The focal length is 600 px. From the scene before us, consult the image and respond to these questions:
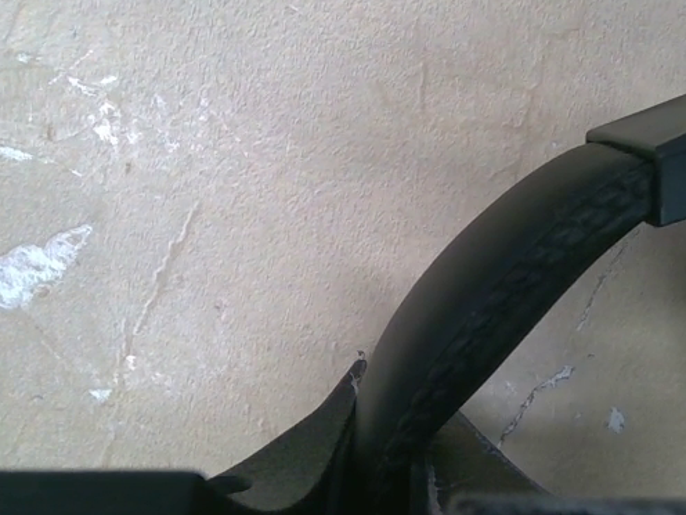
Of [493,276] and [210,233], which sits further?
[210,233]

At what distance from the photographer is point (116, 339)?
15.5 centimetres

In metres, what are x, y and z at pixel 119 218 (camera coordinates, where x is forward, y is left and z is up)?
(0.151, 0.052, 0.009)

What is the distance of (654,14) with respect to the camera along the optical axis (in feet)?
0.457

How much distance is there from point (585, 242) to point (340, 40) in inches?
3.46

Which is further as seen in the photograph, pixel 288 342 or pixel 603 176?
pixel 288 342

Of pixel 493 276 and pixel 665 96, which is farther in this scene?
pixel 665 96

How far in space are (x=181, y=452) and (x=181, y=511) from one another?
0.417ft

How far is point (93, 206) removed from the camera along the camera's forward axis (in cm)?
15.0

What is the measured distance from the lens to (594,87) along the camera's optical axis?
5.60 inches

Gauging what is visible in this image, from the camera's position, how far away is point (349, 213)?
0.149 meters

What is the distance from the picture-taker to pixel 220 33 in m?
0.144

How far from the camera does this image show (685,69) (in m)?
0.141

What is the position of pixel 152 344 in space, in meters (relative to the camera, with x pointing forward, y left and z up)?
(0.155, 0.046, -0.022)

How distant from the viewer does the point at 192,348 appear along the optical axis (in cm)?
15.5

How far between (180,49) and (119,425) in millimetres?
93

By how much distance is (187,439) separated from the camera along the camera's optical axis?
159 millimetres

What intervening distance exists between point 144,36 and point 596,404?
14.6 cm

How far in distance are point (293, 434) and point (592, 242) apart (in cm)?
5.8

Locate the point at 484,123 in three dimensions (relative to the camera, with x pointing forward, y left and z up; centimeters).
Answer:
(14.5, -3.5, 3.3)

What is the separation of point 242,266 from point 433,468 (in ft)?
0.268
